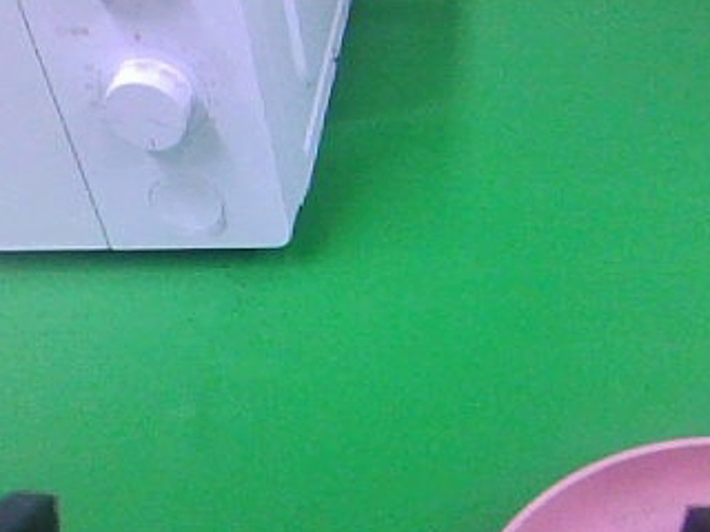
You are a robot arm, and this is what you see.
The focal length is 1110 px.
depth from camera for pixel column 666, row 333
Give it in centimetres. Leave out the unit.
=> 48.9
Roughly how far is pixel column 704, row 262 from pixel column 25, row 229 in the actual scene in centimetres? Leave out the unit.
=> 32.9
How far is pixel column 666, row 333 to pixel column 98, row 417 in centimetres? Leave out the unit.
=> 25.5
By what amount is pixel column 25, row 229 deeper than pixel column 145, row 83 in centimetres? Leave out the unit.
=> 9.0
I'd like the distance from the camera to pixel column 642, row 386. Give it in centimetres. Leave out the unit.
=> 46.9
